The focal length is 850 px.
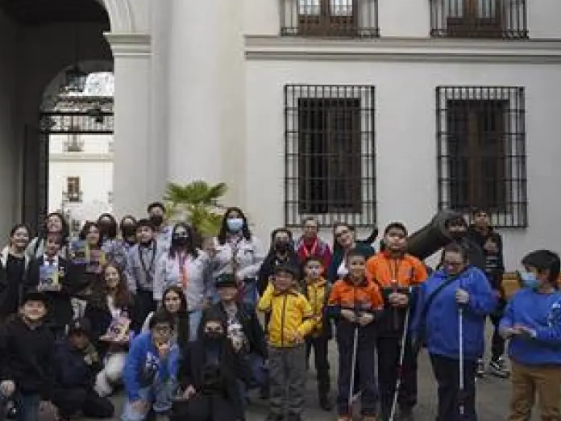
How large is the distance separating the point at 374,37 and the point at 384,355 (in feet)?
30.7

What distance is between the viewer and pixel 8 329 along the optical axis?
6.73 m

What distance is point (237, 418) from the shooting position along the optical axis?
711 centimetres

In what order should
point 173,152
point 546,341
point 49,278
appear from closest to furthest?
point 546,341 < point 49,278 < point 173,152

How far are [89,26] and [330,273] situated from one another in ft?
57.1

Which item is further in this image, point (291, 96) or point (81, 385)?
point (291, 96)

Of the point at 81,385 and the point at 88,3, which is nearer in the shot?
the point at 81,385

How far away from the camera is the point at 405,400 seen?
748cm

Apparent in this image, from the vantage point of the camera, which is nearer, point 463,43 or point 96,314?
point 96,314

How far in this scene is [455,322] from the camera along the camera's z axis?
7.00 meters

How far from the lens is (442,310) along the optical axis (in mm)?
7018

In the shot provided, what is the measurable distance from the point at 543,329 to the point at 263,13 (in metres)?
10.6

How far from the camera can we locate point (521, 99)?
15.9 metres

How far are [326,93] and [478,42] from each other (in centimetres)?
297

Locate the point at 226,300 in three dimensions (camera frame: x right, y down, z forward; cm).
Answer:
(-48, 80, 754)

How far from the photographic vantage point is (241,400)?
727 centimetres

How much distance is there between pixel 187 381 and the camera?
7.16m

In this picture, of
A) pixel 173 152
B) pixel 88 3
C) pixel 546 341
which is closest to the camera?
pixel 546 341

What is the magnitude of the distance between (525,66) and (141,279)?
32.0ft

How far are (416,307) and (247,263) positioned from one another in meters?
2.13

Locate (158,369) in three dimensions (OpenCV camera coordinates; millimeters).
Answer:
(-1045, 1363, 7262)

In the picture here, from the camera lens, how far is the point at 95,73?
86.0 ft

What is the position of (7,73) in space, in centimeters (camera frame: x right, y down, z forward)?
(-727, -364, 2240)
